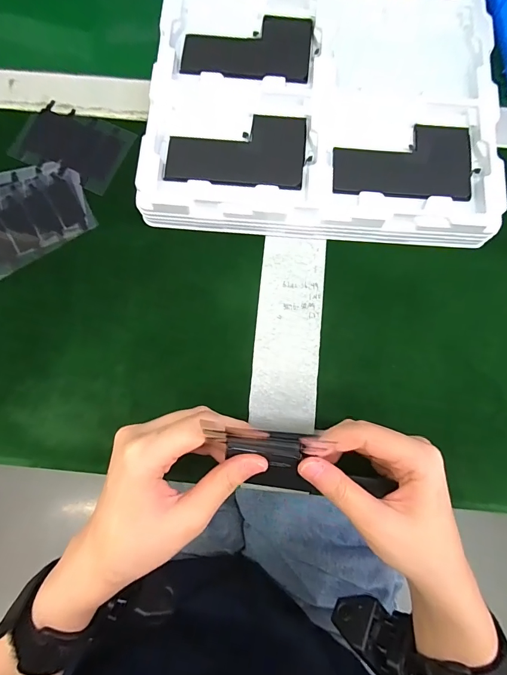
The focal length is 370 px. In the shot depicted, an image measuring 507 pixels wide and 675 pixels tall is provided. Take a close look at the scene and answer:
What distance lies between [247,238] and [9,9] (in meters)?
0.500

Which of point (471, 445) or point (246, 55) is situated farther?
point (246, 55)

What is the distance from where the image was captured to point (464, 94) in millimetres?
296

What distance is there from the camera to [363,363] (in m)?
0.283

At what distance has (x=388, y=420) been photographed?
0.906 ft

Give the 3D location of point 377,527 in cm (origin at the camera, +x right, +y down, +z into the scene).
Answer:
(6.7, 10.3, 19.8)

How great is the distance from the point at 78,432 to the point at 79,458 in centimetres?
1.8

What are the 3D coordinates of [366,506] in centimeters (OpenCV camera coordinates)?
(6.1, 9.2, 20.0)

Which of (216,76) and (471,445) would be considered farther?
(216,76)

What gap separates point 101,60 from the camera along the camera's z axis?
532 millimetres

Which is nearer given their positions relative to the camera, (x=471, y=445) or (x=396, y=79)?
(x=471, y=445)

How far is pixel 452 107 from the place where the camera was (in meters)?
0.297

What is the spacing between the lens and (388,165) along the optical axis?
29.0 cm

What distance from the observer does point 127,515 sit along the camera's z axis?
0.189 meters

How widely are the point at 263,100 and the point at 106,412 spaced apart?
0.907ft

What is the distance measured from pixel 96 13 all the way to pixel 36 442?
0.555m

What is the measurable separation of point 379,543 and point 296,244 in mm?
216

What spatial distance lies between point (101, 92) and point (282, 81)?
0.158m

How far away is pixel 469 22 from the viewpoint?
0.314 metres

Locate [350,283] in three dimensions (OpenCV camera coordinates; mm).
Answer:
(78, -43, 294)

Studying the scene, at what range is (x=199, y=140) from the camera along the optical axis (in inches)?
11.50
